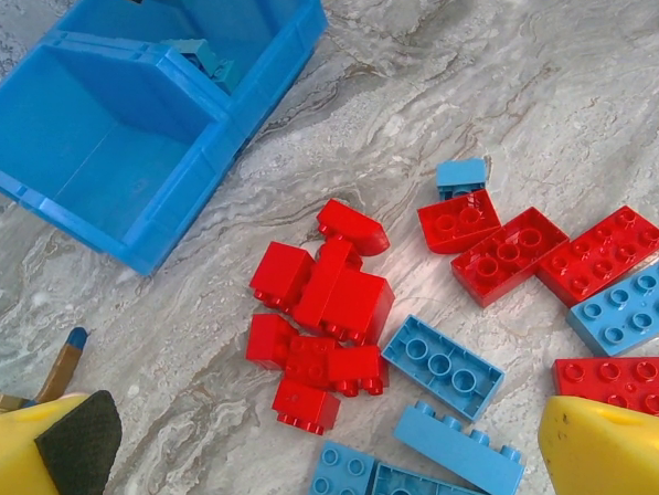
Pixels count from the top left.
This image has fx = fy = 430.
Which way should the camera pan to push the glossy red brick near 625,381 out of the frame as quickly as possible: right or left? left
If your eyes travel down the frame, which of the red lego near 615,245 or the glossy red brick near 625,381 is the final one they meet? the glossy red brick
Rotating the picture 90 degrees counterclockwise, which would sit farther left, the glossy red brick near 625,381 or the red lego near 615,245? the red lego
Hit the glossy red brick near 625,381 sideways toward the farthest side edge of the frame. Which way is that, right or left? left
